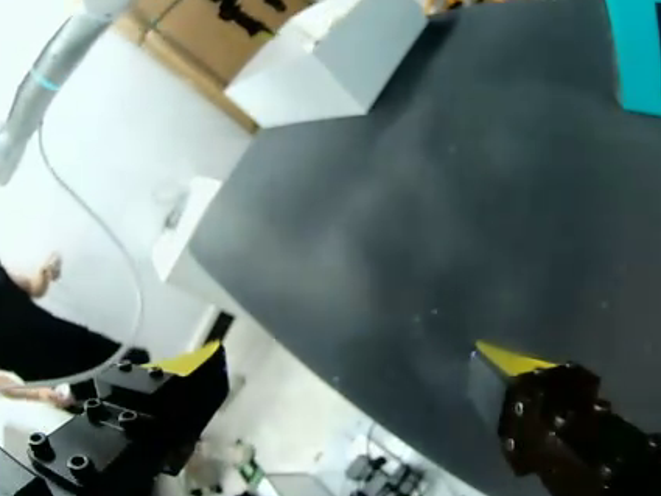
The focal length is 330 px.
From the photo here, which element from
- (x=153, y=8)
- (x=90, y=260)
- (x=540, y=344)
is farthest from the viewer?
(x=90, y=260)

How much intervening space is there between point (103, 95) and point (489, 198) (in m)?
1.593

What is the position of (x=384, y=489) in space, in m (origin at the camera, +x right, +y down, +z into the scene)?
(0.141, 0.682, 0.737)

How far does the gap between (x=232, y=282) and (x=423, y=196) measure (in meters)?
0.338

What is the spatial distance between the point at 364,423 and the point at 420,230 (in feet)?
2.740

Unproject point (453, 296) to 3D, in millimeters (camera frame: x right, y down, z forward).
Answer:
(105, 42, 269)

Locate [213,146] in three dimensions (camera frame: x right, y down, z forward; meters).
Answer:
(-0.584, -0.495, 1.513)

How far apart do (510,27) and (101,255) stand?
1748 millimetres

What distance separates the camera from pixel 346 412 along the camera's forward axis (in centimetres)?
111.5

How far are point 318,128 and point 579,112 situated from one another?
1.474ft

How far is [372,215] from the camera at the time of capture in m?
0.382

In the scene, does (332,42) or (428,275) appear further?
(332,42)

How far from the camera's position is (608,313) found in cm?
17.1

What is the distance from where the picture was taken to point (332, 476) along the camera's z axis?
2.950 ft

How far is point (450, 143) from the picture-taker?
354mm

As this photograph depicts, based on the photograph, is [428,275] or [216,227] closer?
[428,275]

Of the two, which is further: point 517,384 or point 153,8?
point 153,8

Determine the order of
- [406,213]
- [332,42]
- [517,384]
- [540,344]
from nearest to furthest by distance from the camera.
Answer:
[517,384] < [540,344] < [406,213] < [332,42]

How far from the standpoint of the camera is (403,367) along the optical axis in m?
0.268

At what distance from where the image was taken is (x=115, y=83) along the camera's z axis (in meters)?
1.136

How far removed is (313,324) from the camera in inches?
14.31

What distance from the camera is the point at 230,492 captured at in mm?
1248

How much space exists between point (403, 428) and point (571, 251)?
19.9 cm
